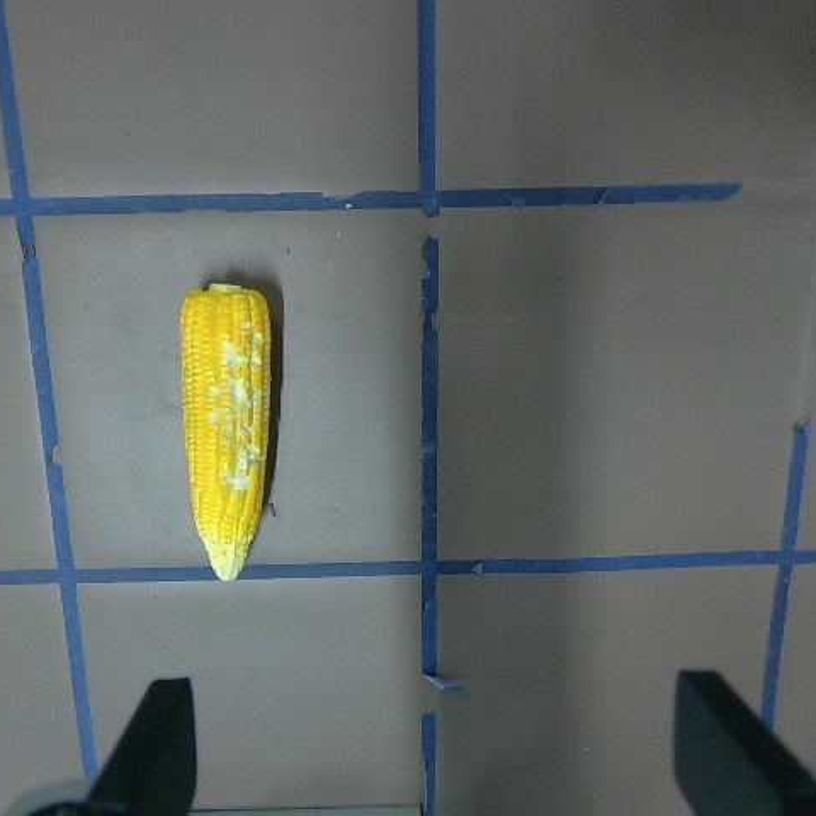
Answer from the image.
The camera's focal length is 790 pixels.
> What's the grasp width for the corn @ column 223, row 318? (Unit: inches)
I'd say 2 inches.
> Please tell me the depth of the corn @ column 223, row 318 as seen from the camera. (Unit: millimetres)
It's 433 millimetres away.
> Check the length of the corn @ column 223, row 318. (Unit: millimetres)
That's around 181 millimetres.
